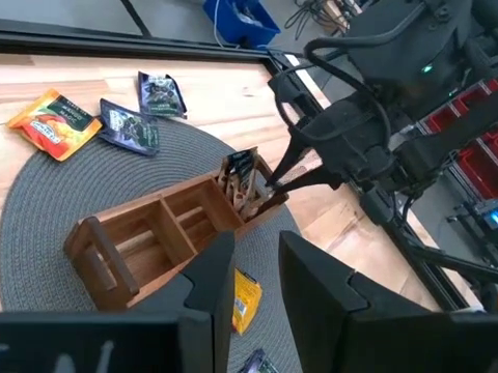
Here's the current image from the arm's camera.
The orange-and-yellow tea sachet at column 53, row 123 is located 31.5 centimetres from the end effector's fingertips.
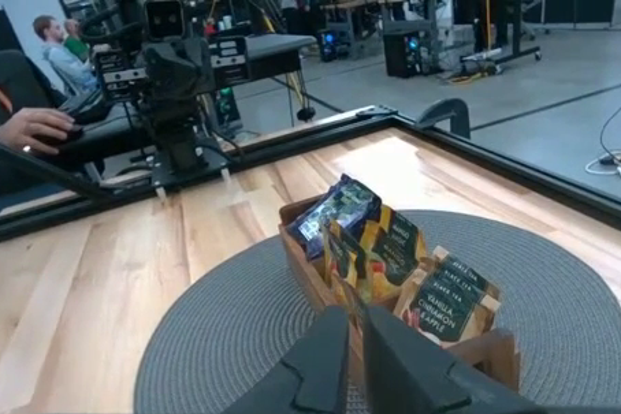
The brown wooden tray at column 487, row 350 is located 15.5 centimetres from the end effector's fingertips.
